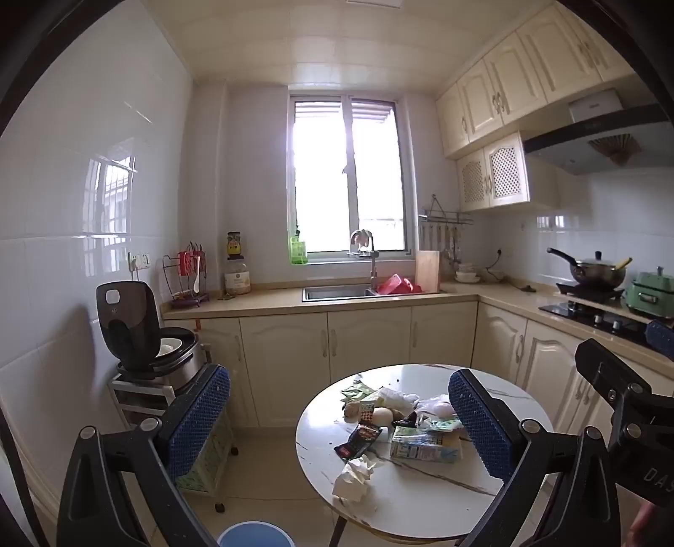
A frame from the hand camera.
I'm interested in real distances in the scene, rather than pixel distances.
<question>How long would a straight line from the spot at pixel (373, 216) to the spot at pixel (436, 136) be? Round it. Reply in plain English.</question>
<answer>The straight-line distance between the spot at pixel (373, 216) and the spot at pixel (436, 136) is 85 cm.</answer>
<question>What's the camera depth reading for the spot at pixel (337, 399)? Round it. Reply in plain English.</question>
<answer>From the lens, the spot at pixel (337, 399) is about 58 cm away.</answer>
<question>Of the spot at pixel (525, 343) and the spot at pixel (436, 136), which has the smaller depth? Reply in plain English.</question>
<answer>Between the spot at pixel (525, 343) and the spot at pixel (436, 136), the one more in the foreground is the spot at pixel (525, 343).</answer>
